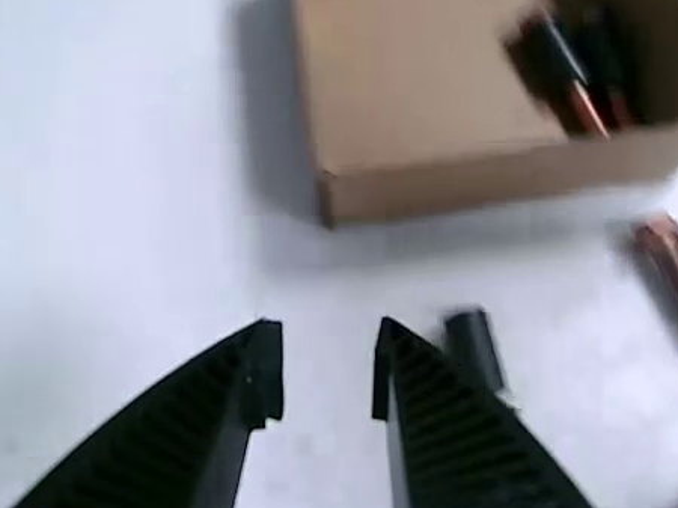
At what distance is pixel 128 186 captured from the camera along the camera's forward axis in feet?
0.987

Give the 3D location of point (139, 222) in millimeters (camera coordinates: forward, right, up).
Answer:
(294, -87, 14)

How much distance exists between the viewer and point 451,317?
261 mm

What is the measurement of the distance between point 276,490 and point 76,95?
0.205 m

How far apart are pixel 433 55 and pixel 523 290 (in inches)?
4.78

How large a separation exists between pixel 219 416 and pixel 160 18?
0.282 m

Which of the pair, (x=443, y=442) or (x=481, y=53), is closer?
(x=443, y=442)

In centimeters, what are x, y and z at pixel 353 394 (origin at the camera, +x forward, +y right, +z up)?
(26.3, 0.5, -5.4)

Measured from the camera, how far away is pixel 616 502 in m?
0.247

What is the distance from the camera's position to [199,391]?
11.3 centimetres

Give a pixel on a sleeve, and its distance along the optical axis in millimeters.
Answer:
(470, 345), 254 millimeters

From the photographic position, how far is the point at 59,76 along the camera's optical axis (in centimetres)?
32.5

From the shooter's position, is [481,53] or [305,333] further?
[481,53]

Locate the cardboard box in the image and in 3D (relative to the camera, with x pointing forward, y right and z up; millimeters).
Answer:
(419, 42), at (326, 39, 101)

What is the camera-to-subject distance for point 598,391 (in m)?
0.262

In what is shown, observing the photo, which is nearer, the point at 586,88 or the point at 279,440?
the point at 279,440

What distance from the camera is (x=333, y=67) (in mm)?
322

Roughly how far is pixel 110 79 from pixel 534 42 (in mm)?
199

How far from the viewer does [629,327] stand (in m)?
0.271
